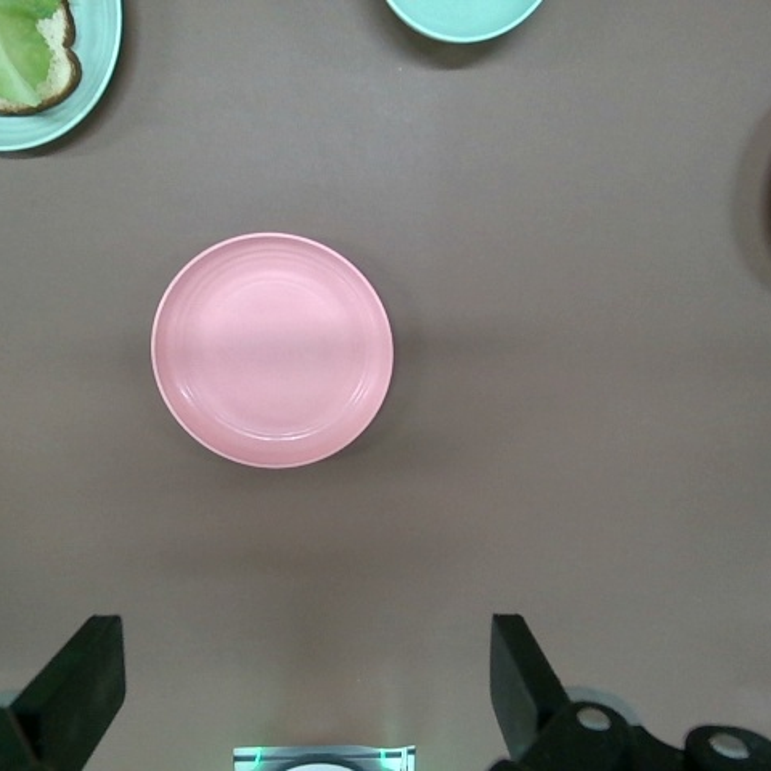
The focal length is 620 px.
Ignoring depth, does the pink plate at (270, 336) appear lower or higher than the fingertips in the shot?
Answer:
higher
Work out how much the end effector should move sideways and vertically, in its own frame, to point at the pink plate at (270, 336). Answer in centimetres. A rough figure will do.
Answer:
left by 6cm; up by 8cm
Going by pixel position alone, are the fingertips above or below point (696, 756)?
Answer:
above
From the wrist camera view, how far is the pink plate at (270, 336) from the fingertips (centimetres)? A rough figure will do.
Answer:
39cm
